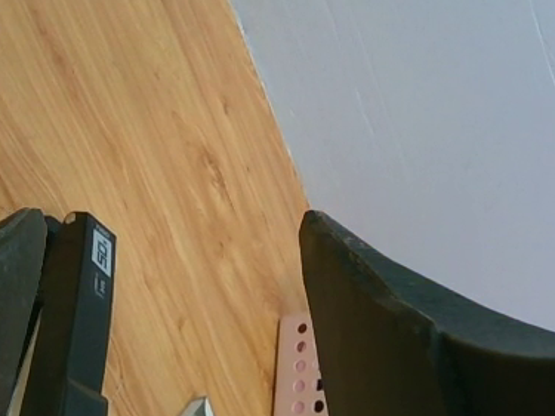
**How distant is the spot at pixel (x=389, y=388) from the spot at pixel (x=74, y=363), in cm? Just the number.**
15.7

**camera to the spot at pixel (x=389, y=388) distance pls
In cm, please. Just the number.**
9.0

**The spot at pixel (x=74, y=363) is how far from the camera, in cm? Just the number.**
21.4

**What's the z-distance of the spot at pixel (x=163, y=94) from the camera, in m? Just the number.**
0.398

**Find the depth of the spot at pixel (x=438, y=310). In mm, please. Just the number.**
90

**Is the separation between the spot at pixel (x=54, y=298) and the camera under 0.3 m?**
yes

